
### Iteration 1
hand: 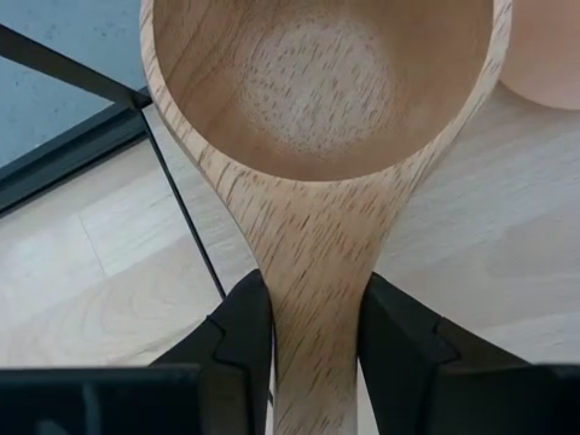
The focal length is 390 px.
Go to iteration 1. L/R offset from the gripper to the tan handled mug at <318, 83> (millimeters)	3 right

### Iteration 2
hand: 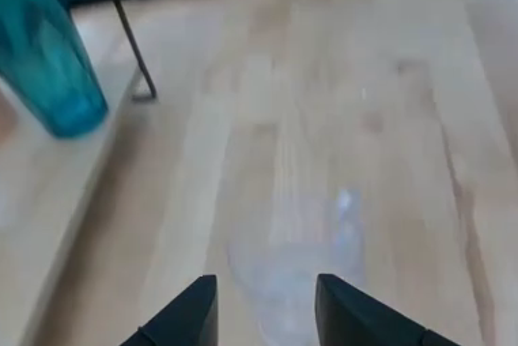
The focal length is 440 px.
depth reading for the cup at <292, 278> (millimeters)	320

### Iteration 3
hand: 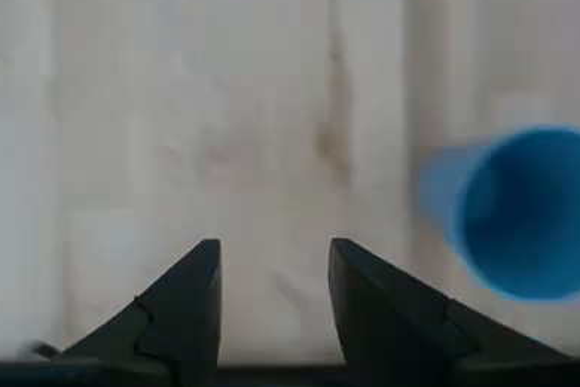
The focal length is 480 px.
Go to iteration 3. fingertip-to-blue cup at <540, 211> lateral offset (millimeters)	163 right

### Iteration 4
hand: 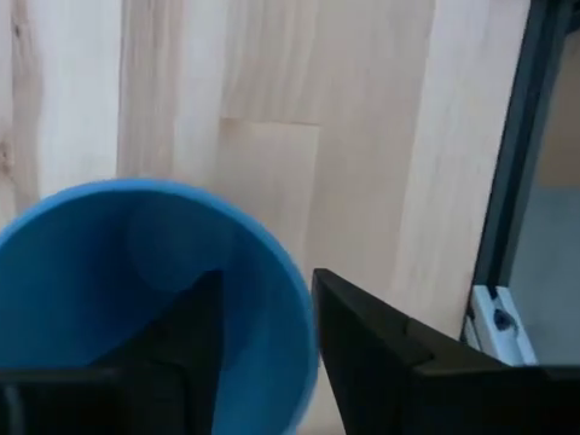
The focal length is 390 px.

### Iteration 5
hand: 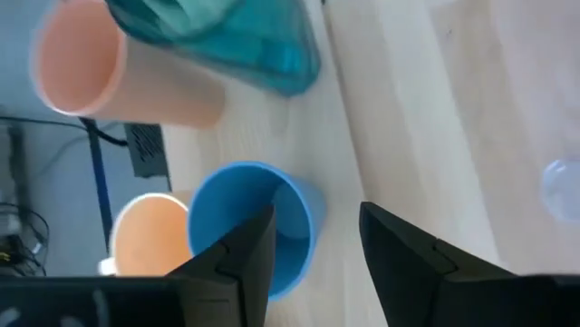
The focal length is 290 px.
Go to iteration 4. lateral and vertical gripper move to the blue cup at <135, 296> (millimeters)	54 left and 35 down
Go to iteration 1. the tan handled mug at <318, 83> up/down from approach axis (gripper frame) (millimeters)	54 up
